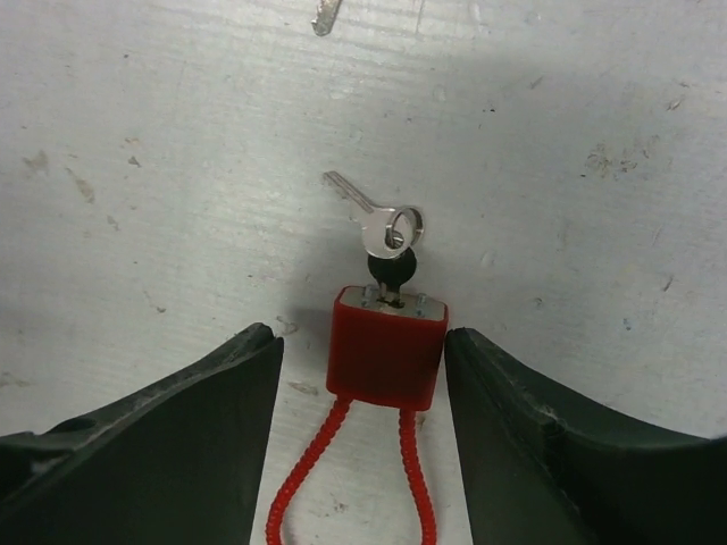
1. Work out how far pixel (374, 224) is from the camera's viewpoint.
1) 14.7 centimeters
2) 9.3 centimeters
1) 14.7 centimeters
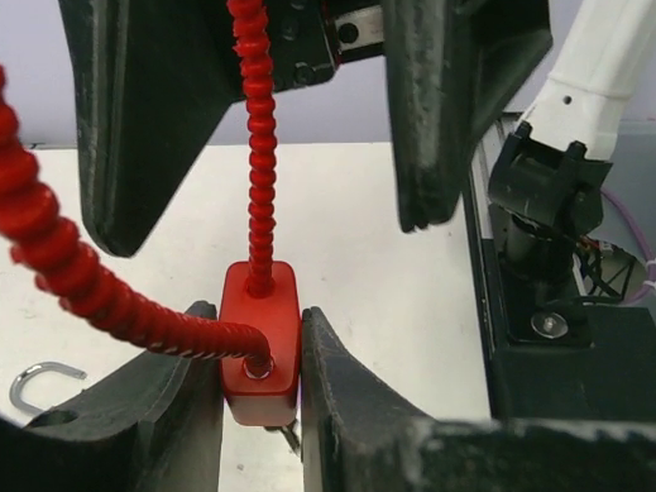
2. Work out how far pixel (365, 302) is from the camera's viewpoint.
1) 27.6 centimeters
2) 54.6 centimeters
2) 54.6 centimeters
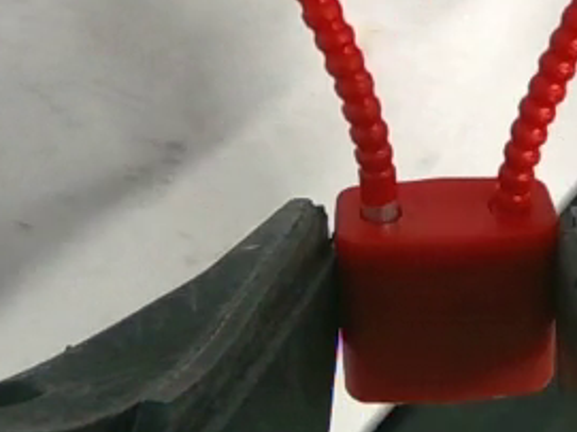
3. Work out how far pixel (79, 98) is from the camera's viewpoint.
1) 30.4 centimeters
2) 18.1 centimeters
2) 18.1 centimeters
